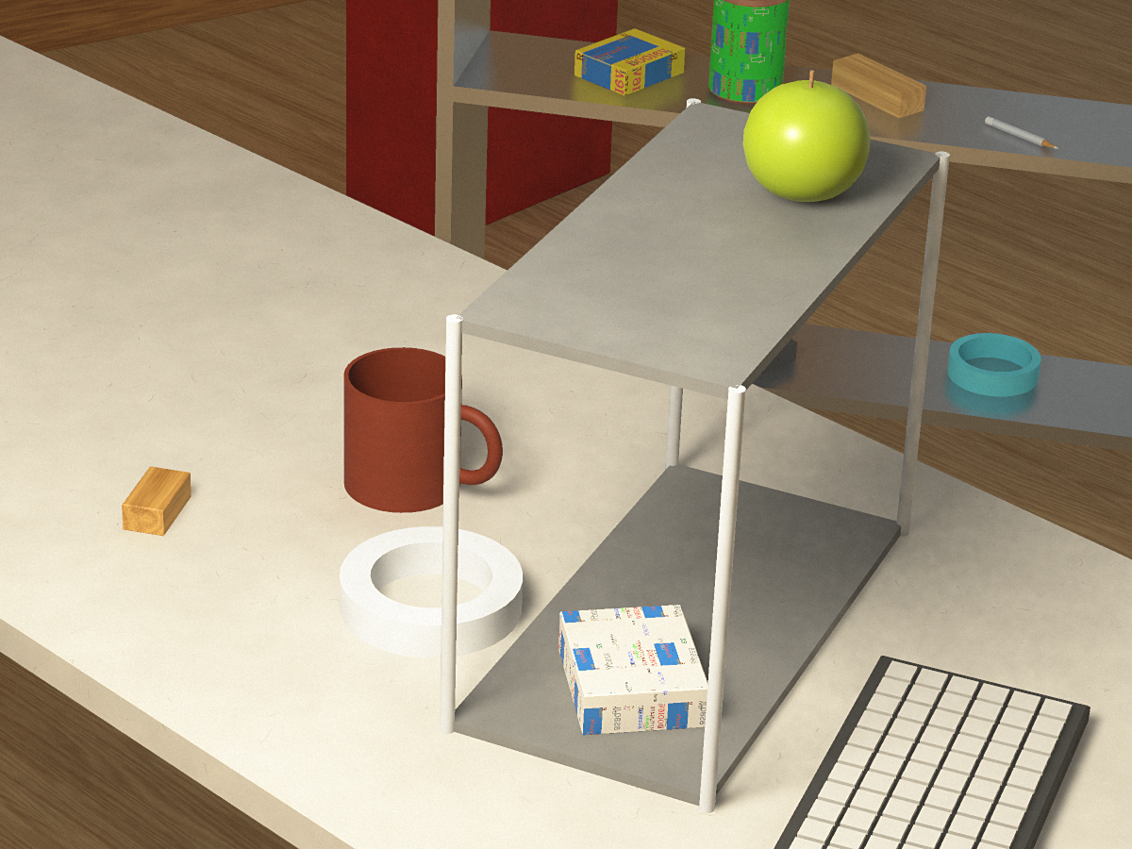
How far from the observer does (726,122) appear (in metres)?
1.86

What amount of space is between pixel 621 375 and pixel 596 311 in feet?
1.67

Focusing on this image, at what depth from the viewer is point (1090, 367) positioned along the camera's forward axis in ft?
10.23

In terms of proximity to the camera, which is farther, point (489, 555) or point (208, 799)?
point (208, 799)

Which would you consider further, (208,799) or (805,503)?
(208,799)

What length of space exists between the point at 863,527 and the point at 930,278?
184 millimetres

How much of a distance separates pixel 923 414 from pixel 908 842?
1416 mm

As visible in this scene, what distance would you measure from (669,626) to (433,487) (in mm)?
241

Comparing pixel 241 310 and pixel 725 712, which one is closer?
pixel 725 712

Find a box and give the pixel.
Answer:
(632,670)

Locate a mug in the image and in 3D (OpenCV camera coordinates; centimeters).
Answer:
[403, 431], at (-10.6, 0.5, 193.0)

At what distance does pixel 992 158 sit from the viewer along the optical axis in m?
2.88

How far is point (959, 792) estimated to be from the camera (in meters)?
1.69

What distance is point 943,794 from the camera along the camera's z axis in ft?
5.52

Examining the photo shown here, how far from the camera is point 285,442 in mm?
2035

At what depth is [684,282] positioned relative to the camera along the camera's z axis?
1.66 metres

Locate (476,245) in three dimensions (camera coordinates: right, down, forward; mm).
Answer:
(-95, -191, 3180)

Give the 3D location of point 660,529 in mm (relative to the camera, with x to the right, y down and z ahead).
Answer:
(62, 69, 1939)

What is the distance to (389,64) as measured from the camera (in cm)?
393.3
